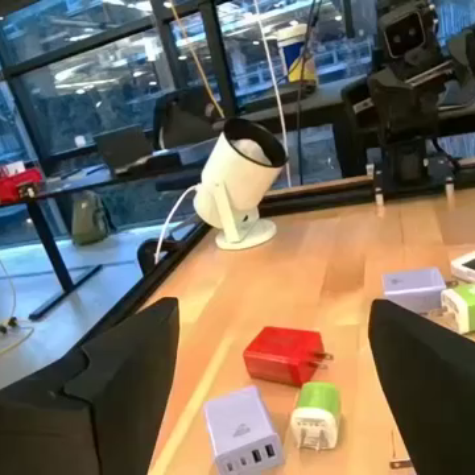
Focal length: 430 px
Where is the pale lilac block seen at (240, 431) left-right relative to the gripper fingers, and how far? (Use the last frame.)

Left 0.6 centimetres

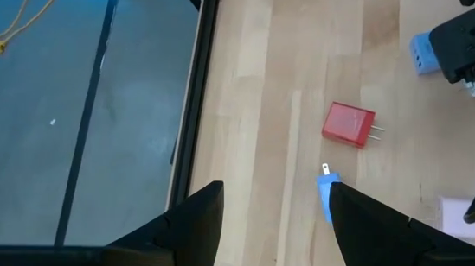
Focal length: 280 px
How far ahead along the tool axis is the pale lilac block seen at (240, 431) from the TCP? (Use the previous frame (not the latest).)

13.2 centimetres

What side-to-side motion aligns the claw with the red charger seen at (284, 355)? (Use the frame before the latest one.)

Right 3.2 centimetres

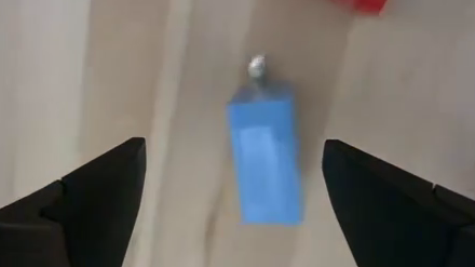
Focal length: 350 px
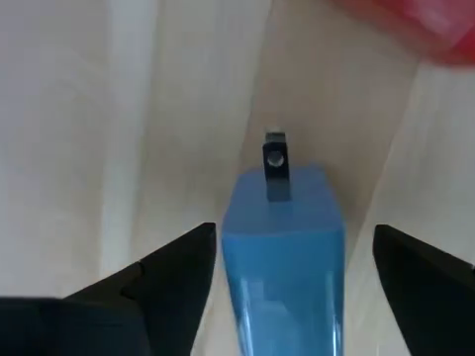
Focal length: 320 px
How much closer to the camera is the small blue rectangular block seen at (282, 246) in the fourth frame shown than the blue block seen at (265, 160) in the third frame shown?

7.9 centimetres

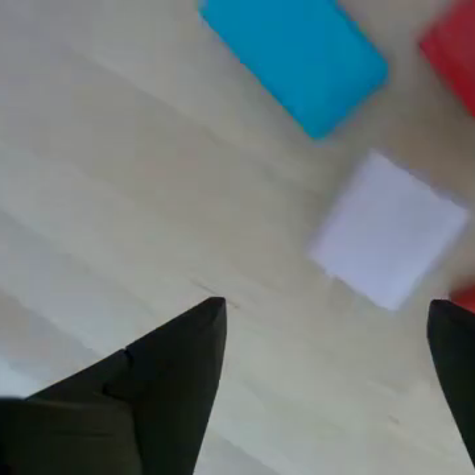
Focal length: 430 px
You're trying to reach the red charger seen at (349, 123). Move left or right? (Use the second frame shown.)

Right

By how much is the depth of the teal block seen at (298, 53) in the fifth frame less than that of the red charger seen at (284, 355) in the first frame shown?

21.0 centimetres

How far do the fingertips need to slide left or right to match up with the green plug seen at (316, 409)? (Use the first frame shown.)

Right 4.5 centimetres

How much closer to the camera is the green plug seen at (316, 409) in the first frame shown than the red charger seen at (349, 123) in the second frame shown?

6.7 centimetres

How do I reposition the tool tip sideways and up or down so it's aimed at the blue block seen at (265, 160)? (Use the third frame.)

Right 1.8 centimetres / down 2.4 centimetres

